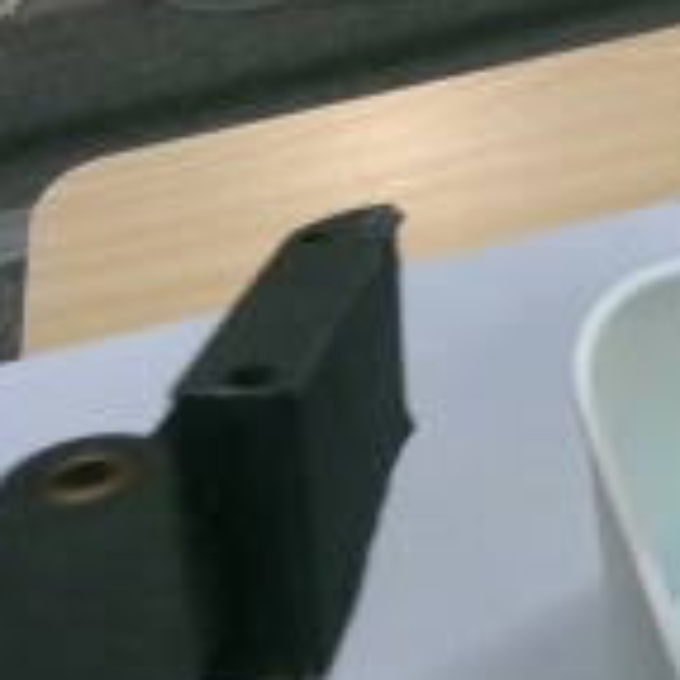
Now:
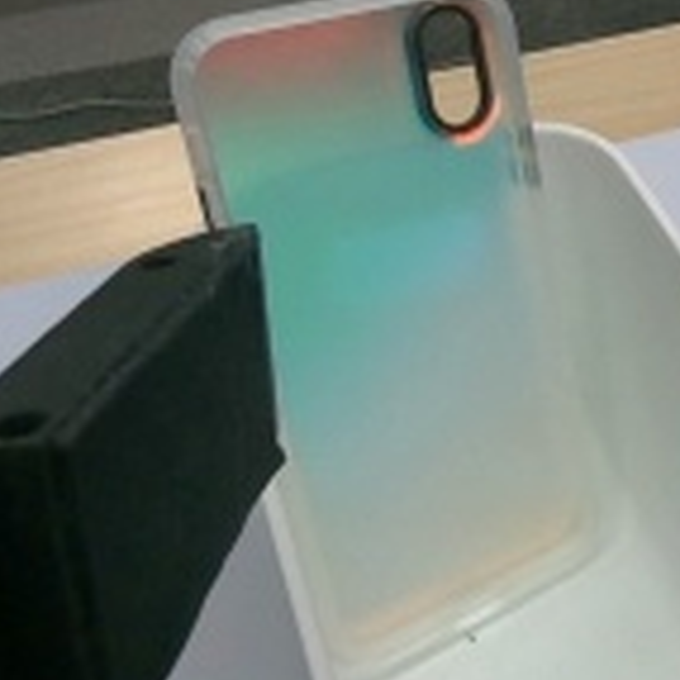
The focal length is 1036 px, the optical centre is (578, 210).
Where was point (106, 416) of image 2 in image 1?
on the gripper
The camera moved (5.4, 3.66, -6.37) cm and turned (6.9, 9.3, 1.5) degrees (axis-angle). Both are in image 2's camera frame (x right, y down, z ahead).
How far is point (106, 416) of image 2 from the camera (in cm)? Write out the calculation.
Match in image 1: it moves with the camera, so can't triangulate
Depth by eye ~ 6.9 cm
